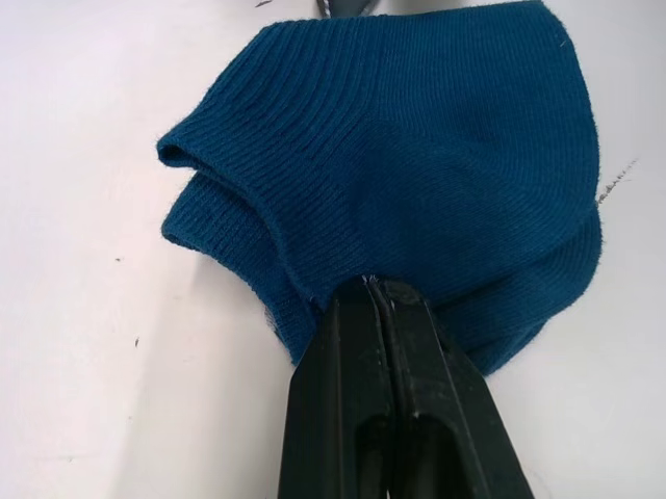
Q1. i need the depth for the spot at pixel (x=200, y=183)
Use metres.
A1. It's about 0.087 m away.

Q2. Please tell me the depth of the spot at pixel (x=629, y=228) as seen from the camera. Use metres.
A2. The camera is 0.104 m from the spot at pixel (x=629, y=228).

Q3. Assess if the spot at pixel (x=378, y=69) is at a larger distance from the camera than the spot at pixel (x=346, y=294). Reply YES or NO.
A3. YES

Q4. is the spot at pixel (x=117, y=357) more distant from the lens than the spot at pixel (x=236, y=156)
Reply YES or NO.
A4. YES

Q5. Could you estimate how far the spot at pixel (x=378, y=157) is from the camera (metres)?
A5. Estimated at 0.102 m.

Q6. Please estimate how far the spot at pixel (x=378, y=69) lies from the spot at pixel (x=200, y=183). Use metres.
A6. About 0.057 m apart.

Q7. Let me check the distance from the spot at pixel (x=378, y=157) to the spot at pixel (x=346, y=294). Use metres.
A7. roughly 0.038 m

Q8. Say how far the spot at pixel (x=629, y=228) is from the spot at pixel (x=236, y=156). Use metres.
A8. ~0.099 m

